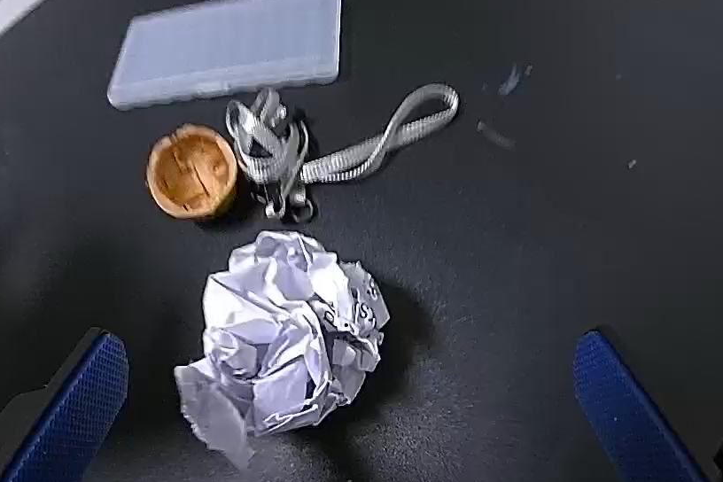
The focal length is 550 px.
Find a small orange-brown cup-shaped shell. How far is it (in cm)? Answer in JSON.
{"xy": [192, 173], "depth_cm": 19.9}
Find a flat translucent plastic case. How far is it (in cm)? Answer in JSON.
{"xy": [231, 46], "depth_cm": 22.9}
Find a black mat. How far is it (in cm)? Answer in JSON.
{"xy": [612, 27], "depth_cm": 20.7}
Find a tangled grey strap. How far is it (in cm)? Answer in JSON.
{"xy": [344, 164], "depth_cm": 19.3}
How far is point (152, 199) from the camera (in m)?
0.21
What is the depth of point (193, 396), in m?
0.12
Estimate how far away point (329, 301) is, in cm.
13.9
